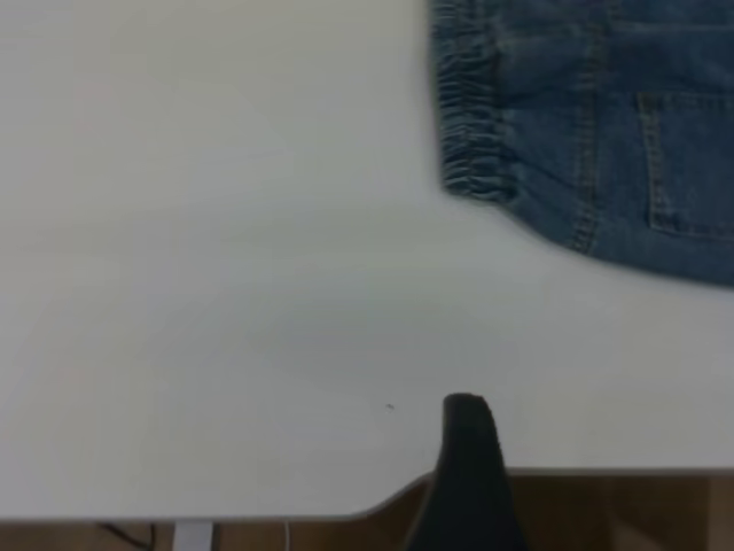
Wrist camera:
(1) What's the range from the camera to the point at [270, 325]?
Solution: approximately 0.403 metres
(2) What's the range from the camera to the point at [586, 254]?
Solution: approximately 0.432 metres
(3) What's the range from the camera to the point at [348, 295]?
Solution: approximately 0.416 metres
